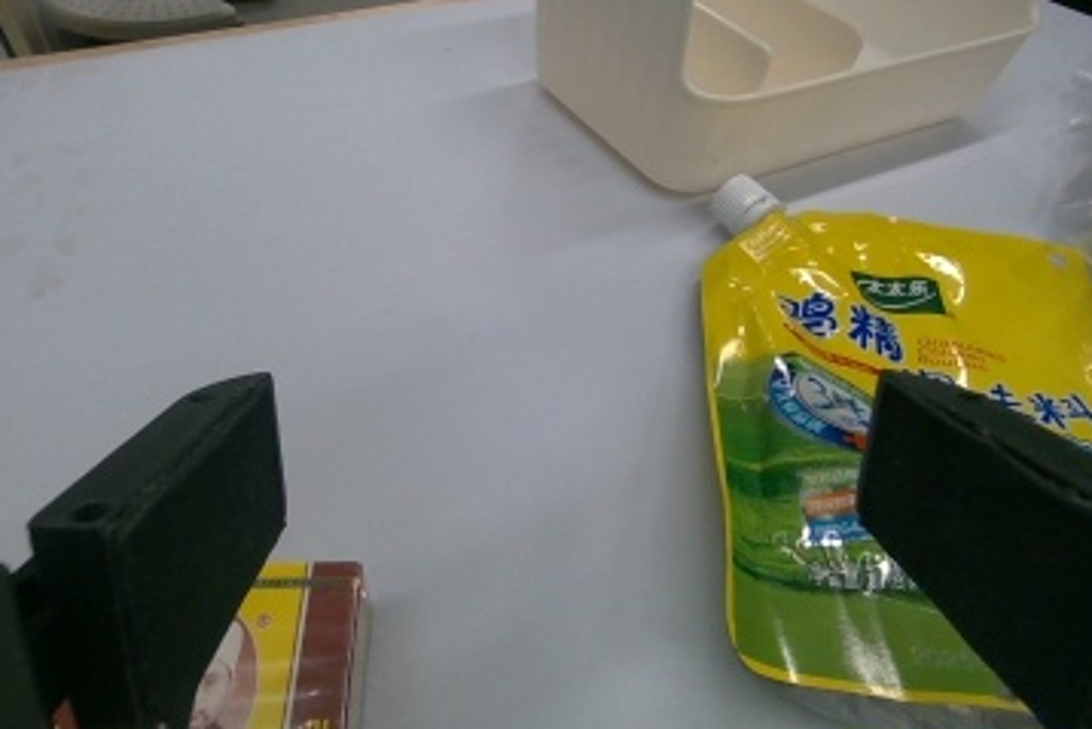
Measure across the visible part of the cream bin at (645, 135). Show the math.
Physical size ≈ 21.7 cm
Edge pixels: (553, 96), (983, 96)
Size in pixels = 983 − 553 = 430 px
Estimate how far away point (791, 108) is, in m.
0.261
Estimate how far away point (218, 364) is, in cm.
21.0
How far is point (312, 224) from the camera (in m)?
0.261
